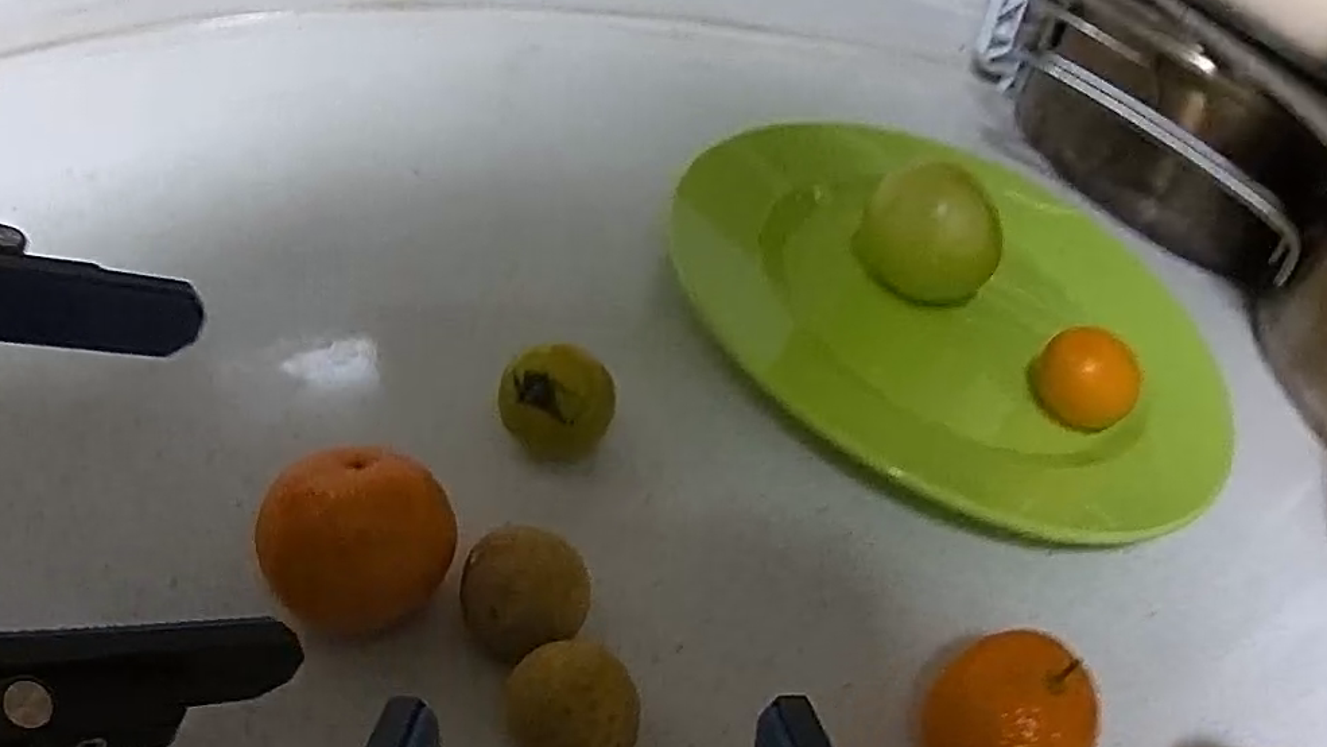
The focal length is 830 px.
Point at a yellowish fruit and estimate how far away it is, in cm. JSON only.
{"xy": [566, 699], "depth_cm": 15.0}
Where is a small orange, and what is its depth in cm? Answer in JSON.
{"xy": [1082, 376], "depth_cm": 22.7}
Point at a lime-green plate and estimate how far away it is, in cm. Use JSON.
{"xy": [910, 389], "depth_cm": 24.3}
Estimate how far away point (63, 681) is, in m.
0.094
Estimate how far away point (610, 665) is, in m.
0.155
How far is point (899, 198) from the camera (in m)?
0.250
